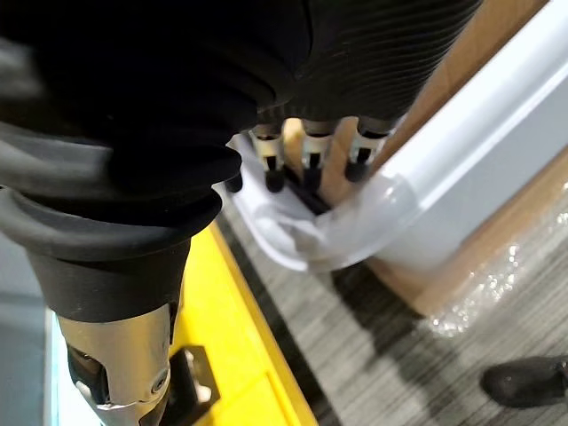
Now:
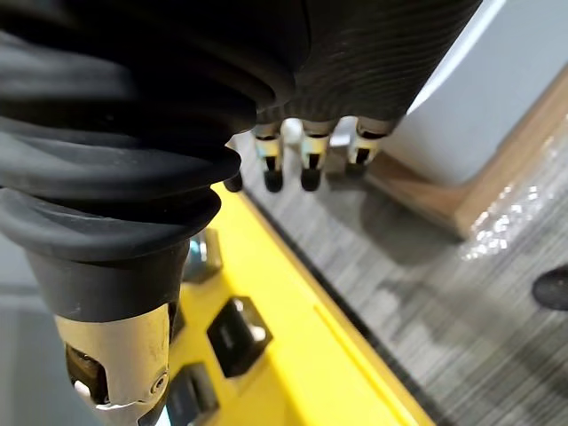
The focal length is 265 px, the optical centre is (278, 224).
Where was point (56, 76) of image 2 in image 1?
on the gripper
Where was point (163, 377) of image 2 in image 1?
on the gripper
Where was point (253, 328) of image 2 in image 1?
[199, 388]
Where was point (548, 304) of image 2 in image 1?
[496, 398]
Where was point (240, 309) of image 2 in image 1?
[190, 362]
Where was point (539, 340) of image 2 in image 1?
out of view
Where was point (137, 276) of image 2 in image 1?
on the gripper
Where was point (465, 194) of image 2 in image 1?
[429, 278]
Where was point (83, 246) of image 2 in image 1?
on the gripper
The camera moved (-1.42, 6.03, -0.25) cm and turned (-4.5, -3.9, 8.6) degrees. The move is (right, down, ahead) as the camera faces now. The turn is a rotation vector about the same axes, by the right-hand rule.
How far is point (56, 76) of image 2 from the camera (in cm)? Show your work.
In image 1: it moves with the camera, so can't triangulate
Depth ~ 3.7 cm
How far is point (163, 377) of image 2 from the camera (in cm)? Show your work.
In image 1: it moves with the camera, so can't triangulate
Depth ~ 9.1 cm
